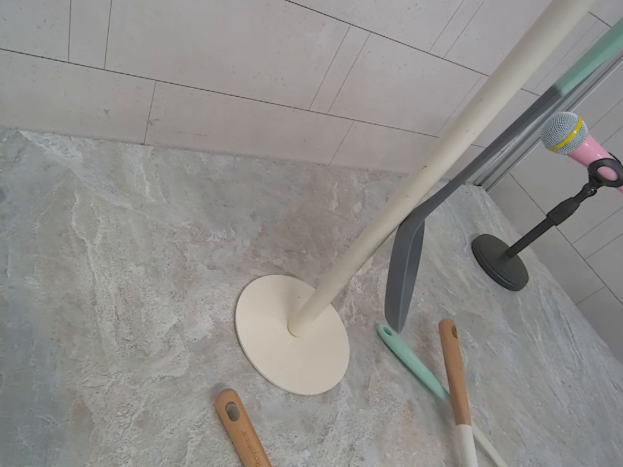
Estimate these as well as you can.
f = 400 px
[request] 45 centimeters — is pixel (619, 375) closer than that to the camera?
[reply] No.
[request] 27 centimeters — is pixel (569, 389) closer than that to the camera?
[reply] No.
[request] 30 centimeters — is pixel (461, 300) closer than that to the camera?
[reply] No.
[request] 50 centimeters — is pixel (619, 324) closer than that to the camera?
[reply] No.
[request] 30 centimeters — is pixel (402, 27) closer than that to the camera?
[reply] No.
